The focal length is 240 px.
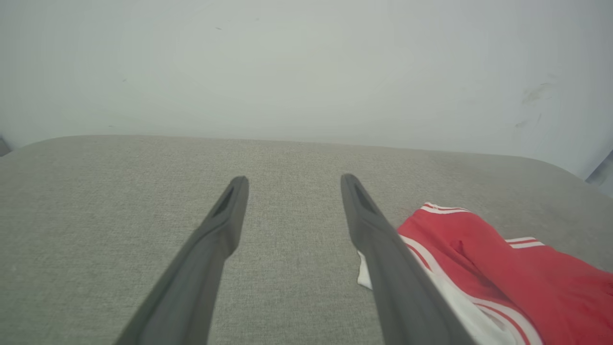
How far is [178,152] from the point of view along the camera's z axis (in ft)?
1.19

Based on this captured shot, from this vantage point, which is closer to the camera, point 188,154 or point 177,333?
point 177,333

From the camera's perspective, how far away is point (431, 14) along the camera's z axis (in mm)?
492

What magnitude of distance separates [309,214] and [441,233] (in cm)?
14.1

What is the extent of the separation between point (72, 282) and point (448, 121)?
2.557 ft

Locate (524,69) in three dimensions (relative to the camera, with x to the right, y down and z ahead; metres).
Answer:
(0.575, -0.252, 0.587)

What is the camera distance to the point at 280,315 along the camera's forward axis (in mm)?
179

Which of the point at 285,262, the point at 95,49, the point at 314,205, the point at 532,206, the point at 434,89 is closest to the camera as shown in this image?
the point at 285,262

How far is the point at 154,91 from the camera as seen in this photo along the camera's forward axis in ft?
1.68

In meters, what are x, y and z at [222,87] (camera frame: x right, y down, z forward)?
(-0.185, -0.174, 0.523)

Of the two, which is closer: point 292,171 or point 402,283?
point 402,283

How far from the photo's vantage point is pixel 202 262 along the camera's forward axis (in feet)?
0.22

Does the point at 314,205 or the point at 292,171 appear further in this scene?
the point at 292,171

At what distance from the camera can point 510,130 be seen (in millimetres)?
685

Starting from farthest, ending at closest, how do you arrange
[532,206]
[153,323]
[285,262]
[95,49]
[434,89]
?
[434,89]
[95,49]
[532,206]
[285,262]
[153,323]

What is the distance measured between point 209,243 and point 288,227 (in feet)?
0.60

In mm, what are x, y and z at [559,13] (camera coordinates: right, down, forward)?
(616, -369, 519)

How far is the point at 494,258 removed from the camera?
0.20 m

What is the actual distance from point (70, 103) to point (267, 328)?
0.66m

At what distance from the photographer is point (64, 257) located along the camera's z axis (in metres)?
0.20

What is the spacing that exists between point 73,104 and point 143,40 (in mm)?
236

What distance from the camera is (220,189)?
28.9cm

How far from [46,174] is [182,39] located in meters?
0.33
